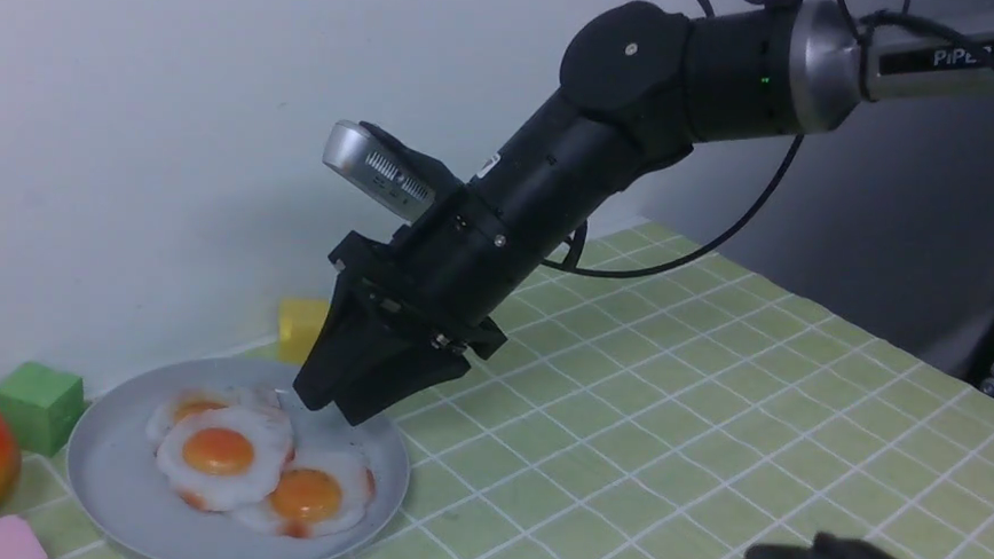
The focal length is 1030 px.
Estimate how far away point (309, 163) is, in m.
0.67
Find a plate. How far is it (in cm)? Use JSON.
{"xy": [189, 545], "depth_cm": 54.3}
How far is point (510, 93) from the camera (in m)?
0.77
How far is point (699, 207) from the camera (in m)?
1.06
